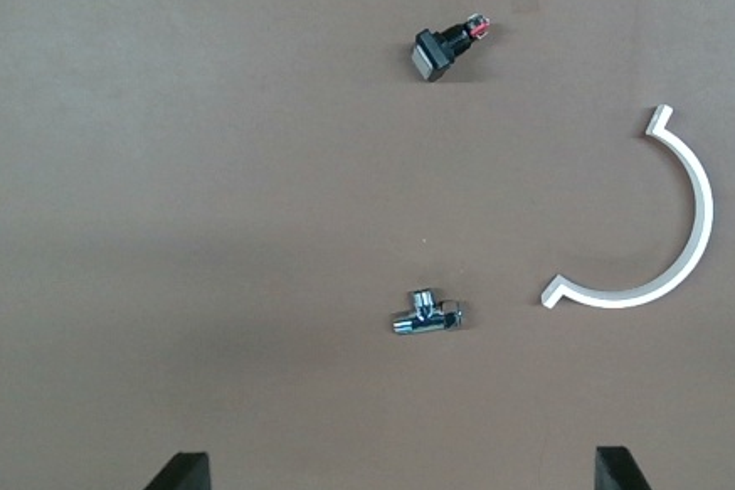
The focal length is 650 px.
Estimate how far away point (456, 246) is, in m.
0.572
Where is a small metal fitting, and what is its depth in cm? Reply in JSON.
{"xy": [433, 315], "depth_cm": 56.5}
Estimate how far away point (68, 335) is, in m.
0.599
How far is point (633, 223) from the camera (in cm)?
56.2
